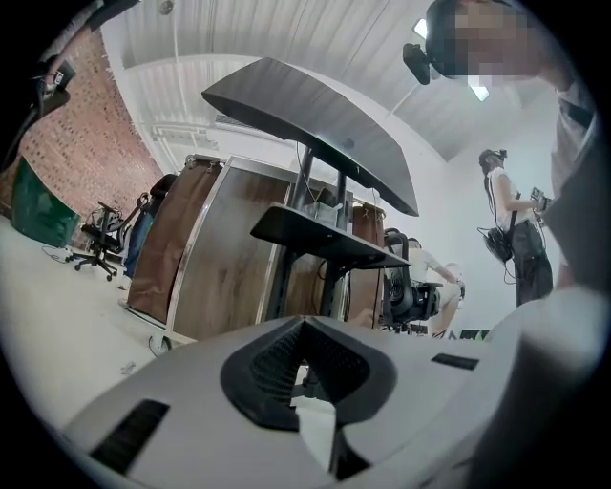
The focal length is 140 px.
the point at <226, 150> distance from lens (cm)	274.7
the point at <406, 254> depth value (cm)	116.6
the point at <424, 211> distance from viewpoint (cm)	262.7
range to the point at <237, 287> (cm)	67.7
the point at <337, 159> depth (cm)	69.2
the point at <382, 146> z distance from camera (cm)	92.3
